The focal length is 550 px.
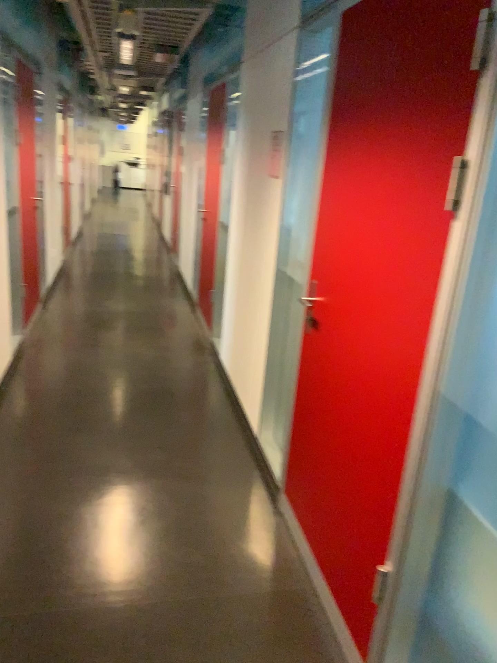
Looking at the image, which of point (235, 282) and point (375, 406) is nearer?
point (375, 406)

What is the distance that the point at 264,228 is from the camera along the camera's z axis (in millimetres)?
3096

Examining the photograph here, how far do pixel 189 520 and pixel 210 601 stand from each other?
48 cm

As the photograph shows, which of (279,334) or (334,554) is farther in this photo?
(279,334)

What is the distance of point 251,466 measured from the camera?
9.64ft

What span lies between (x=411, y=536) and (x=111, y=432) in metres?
2.04

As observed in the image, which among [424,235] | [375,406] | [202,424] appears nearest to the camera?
[424,235]

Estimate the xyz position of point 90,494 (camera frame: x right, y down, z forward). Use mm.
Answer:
(-733, 796, 2574)

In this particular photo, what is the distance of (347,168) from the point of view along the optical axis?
181 cm

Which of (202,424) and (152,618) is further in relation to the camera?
(202,424)

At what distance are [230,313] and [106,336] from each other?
5.47ft

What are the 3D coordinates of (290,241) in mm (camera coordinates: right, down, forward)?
(198, -390, 2576)

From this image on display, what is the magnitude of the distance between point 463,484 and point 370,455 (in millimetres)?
387

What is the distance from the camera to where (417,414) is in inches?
56.6

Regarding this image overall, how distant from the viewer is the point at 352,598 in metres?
1.75

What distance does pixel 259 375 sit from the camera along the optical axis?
334 cm

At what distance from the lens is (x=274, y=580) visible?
2.16 meters

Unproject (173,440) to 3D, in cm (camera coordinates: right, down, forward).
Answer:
(-42, 66, 313)

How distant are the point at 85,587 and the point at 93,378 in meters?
1.96

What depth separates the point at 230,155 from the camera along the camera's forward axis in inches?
138

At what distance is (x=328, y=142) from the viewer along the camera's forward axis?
1.84 meters

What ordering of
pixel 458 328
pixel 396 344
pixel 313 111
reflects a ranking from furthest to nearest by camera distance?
pixel 313 111 → pixel 396 344 → pixel 458 328

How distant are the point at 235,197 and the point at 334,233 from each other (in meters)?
1.62
